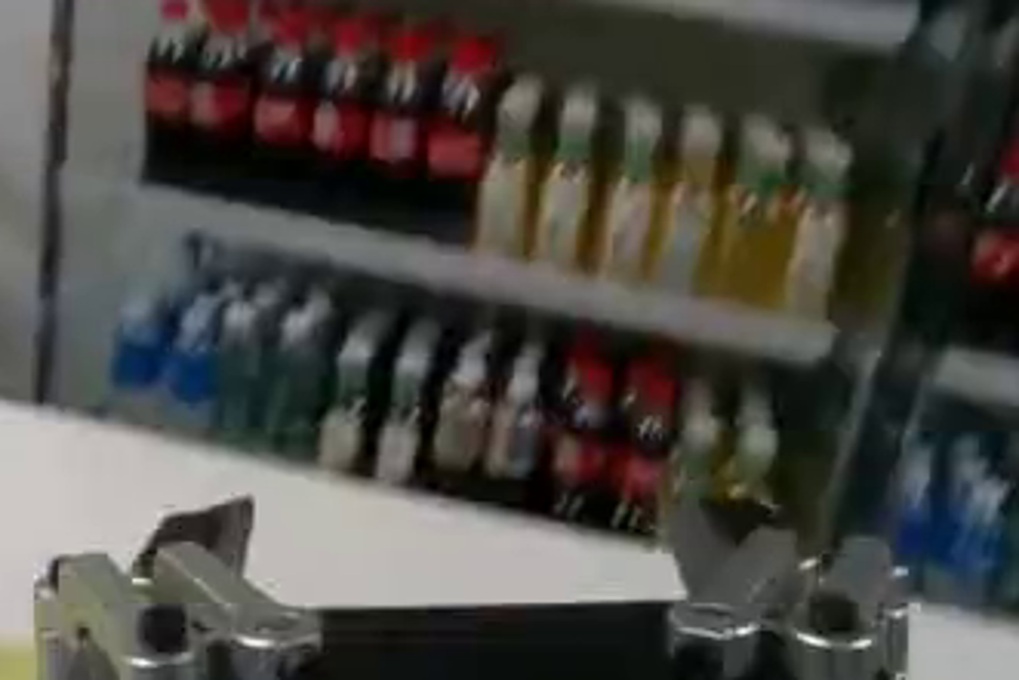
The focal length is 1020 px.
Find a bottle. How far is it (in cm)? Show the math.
Position in the image: (506, 201)
Edges: (501, 252), (521, 78)
Apparent size = √((521 − 501)² + (252 − 78)²) = 175 px
Real size ≈ 20.8 cm
Depth = focal length × real size / apparent size = 1020 × 20.8 / 175 = 121.2 cm
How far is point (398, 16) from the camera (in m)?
1.41
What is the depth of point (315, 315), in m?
1.32
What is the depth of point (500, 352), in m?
1.38
